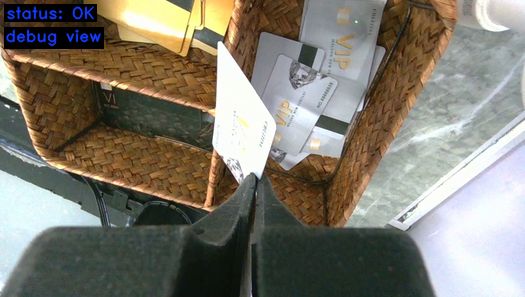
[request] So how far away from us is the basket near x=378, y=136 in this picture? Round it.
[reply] Approximately 18 centimeters
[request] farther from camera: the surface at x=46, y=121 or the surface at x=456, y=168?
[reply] The surface at x=456, y=168
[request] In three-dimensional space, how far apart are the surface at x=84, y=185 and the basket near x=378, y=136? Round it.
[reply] Approximately 36 centimeters
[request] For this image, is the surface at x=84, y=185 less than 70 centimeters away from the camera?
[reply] Yep
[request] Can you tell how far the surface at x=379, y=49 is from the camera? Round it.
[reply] Approximately 21 centimeters
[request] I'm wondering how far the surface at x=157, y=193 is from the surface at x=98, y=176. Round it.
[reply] Approximately 5 centimeters
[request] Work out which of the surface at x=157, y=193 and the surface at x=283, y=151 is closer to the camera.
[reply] The surface at x=157, y=193
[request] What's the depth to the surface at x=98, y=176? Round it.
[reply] Approximately 23 centimeters
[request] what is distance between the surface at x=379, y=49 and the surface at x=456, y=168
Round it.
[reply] Approximately 15 centimeters
